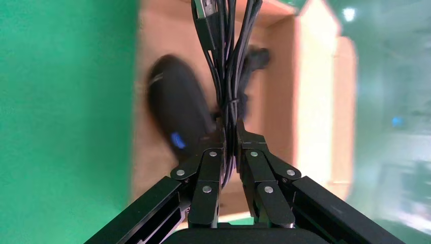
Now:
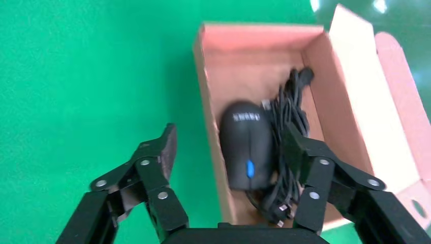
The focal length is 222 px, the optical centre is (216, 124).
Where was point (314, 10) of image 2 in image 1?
out of view
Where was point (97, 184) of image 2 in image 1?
on the gripper
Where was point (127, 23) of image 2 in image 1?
out of view
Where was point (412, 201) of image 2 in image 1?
hidden
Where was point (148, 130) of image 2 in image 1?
[72, 57]
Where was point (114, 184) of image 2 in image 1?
on the gripper
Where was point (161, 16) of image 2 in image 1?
out of view
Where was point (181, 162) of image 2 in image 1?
[108, 110]
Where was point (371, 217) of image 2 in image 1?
on the gripper
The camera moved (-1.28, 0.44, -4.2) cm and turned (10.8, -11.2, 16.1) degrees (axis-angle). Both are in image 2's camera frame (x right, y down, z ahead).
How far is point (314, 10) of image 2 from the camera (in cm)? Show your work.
Match in image 1: out of view, so can't triangulate
Depth ≈ 39.6 cm
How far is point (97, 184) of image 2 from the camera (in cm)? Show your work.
Match in image 1: it moves with the camera, so can't triangulate
Depth ≈ 9.5 cm
